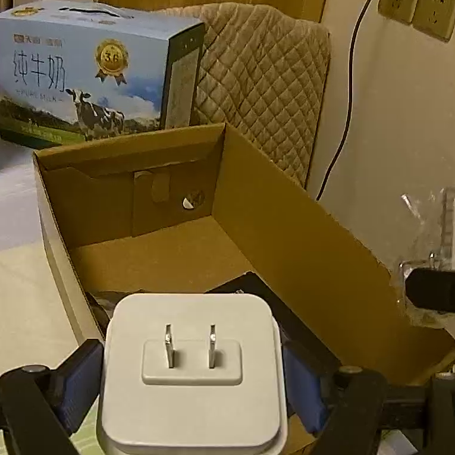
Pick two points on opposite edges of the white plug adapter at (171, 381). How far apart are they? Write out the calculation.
Physical span ≈ 5.1 cm
Opposite edges: (102, 381), (284, 381)
Span in the image = 284 − 102 = 182 px
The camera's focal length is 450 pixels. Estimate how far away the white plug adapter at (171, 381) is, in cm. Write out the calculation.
Depth = focal length × physical span / span in the image = 450 × 5.1 / 182 = 12.6 cm
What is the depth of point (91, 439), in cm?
32.2
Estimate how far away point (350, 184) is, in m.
0.938
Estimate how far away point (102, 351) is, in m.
0.127
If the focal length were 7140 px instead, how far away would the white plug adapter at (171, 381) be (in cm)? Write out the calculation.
Depth = focal length × physical span / span in the image = 7140 × 5.1 / 182 = 200.1 cm
